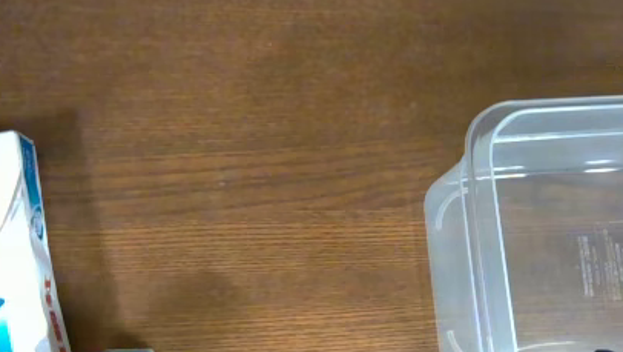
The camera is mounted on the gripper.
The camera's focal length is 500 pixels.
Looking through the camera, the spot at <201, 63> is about 28.5cm away.
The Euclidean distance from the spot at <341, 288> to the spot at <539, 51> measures 19.1cm.
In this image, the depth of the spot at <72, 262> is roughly 25.5cm.
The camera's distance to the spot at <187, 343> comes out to 25.0cm.
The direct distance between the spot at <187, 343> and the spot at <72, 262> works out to 7.0cm.
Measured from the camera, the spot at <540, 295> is 27.0cm away.
